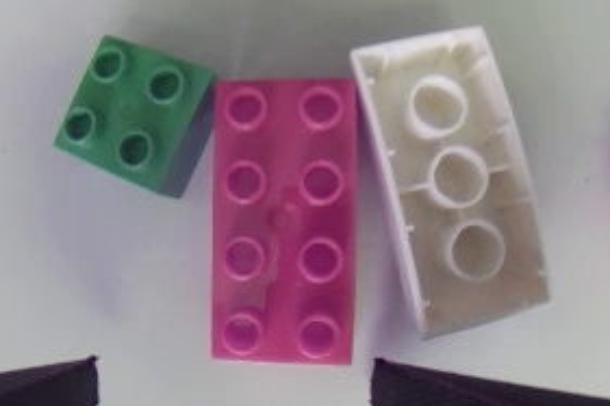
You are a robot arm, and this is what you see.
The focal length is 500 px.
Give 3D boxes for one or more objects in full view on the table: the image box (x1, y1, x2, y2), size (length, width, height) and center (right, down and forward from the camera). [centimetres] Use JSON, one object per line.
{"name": "green toy brick", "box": [54, 37, 215, 198], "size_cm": [3.4, 3.1, 2.2], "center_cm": [-3.9, -2.1, 11.6]}

